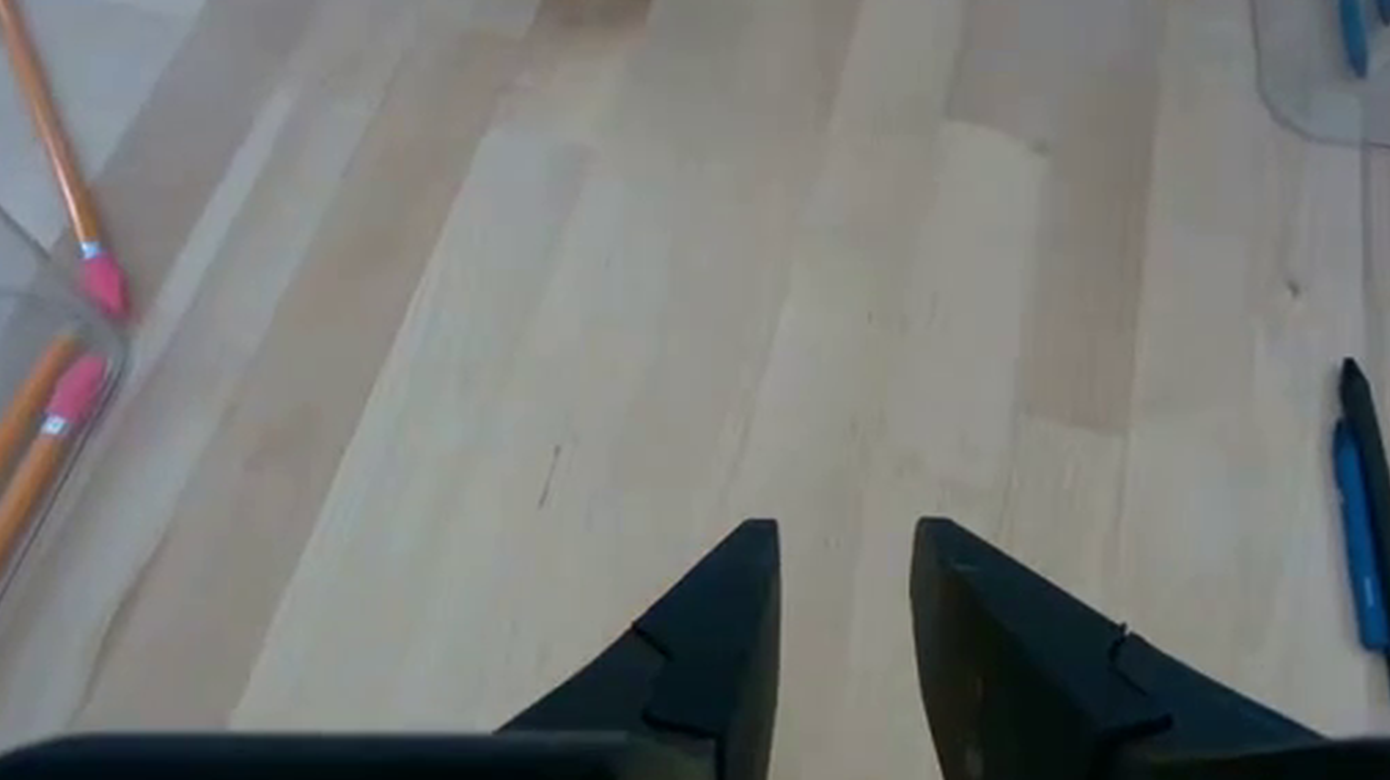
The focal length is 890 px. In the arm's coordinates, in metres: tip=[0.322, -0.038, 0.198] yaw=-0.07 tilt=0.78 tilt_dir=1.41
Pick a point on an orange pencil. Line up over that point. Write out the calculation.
Orange pencil: at (81, 383)
Where the gripper would land: (742, 734)
Offset right in the image ≈ -0.243 m
Offset up in the image ≈ 0.119 m
Image right, in the arm's axes = (cos(yaw), sin(yaw)) = (cos(-0.07), sin(-0.07)) = (0.998, -0.070)
Image up, in the arm's axes = (-sin(yaw), cos(yaw)) = (0.070, 0.998)
Move = offset right * image right + offset up * image up = -0.243 * (0.998, -0.070) + 0.119 * (0.070, 0.998) = (-0.234, 0.136) m
Target = tip + move = (0.322, -0.038) + (-0.234, 0.136) = (0.088, 0.098) m
Length of the move = sqrt((-0.234)^2 + 0.136^2) = 0.271 m
Lined up to begin with (within 0.02 m)? 0.271 >= 0.02, so no
